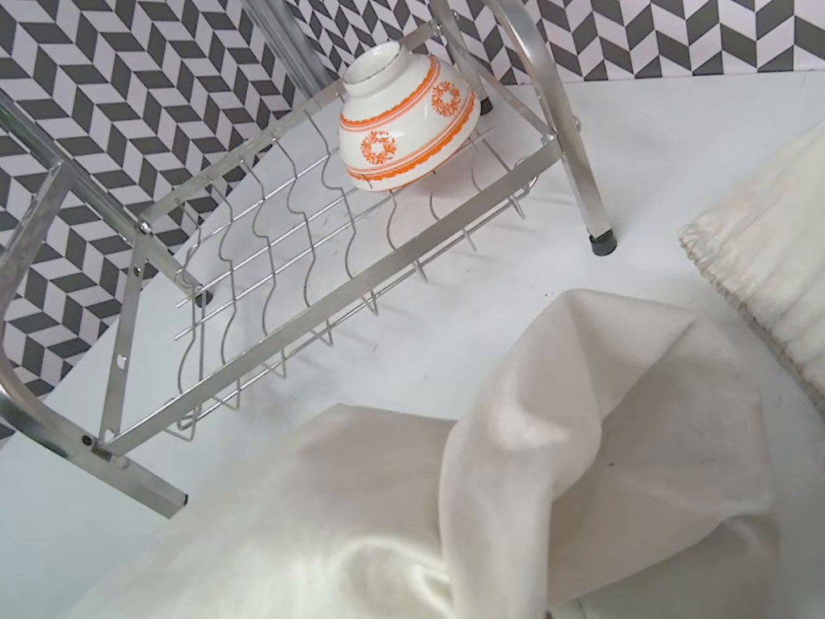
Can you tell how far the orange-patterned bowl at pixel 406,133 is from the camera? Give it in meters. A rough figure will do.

0.41 meters

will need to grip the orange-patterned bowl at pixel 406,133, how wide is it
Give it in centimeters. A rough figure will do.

11 centimeters

